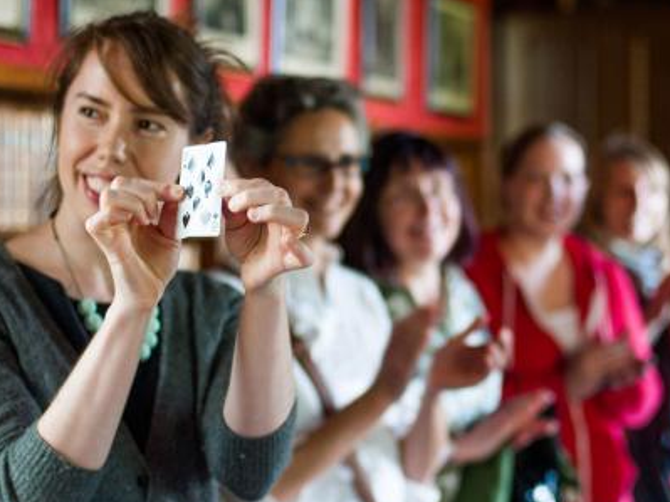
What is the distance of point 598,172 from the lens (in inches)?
157

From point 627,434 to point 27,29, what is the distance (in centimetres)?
182

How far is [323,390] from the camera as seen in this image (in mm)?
2144

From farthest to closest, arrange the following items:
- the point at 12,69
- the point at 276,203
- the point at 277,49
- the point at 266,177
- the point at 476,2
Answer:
1. the point at 476,2
2. the point at 277,49
3. the point at 12,69
4. the point at 266,177
5. the point at 276,203

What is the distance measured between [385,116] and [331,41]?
18.3 inches

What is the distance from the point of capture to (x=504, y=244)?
313cm

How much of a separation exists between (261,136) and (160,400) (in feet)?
2.50

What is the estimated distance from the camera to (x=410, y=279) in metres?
2.65

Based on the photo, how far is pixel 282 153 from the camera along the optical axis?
7.29 ft

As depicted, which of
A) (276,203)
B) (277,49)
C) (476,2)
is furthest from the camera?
(476,2)

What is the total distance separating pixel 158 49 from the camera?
160cm

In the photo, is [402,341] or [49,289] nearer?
[49,289]

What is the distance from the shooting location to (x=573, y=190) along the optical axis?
3118 mm

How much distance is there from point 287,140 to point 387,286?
0.48m

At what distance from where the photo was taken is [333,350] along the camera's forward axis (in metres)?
2.20

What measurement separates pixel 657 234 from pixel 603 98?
2.11 m

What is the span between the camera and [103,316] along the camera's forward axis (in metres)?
1.61

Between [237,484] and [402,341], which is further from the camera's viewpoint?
[402,341]

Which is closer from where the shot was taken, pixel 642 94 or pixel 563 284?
pixel 563 284

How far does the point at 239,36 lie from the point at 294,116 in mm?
1809

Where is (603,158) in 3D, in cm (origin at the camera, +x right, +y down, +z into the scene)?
(82, -28, 399)

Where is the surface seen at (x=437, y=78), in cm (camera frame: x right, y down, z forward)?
(43, -72, 544)

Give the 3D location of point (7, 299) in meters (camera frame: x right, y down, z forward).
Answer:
(-0.38, 0.06, 1.53)
